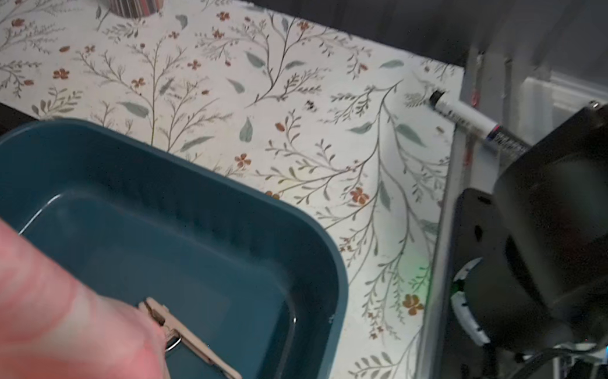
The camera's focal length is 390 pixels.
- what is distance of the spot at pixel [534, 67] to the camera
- about 20 in
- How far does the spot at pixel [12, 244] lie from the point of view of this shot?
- about 3 in
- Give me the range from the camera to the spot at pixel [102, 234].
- about 11 in
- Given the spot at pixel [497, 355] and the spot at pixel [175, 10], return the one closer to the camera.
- the spot at pixel [497, 355]
